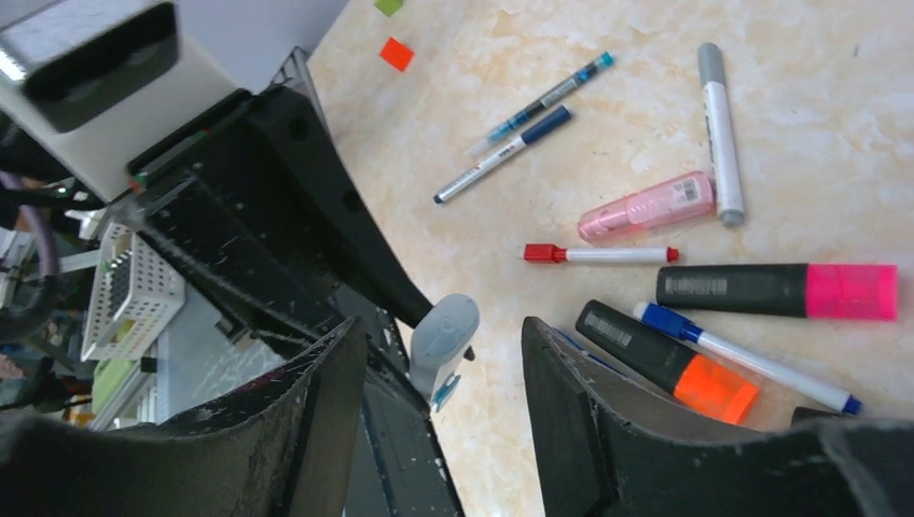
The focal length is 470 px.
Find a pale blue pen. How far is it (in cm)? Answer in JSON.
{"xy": [585, 74], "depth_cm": 35.4}
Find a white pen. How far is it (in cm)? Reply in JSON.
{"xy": [721, 145], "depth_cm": 27.2}
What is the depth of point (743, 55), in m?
0.286
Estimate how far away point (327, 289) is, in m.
0.222
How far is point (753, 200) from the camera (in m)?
0.262
